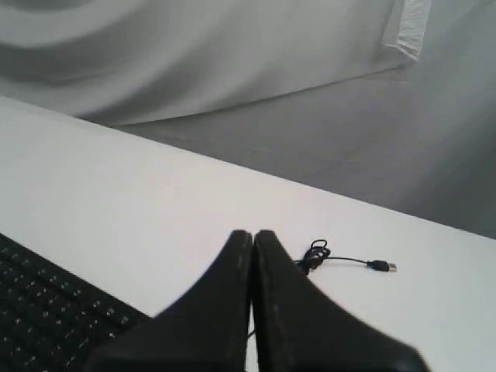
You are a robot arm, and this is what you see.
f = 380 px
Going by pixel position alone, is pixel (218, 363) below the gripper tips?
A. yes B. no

A

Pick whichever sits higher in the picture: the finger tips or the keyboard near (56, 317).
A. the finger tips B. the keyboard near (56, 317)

A

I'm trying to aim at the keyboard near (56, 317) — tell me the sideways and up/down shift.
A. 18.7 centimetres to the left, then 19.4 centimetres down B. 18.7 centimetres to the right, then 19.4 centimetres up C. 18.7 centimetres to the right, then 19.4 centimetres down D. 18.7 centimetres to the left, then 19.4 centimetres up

A

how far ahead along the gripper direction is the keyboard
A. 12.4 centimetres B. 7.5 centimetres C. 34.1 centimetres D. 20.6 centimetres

D

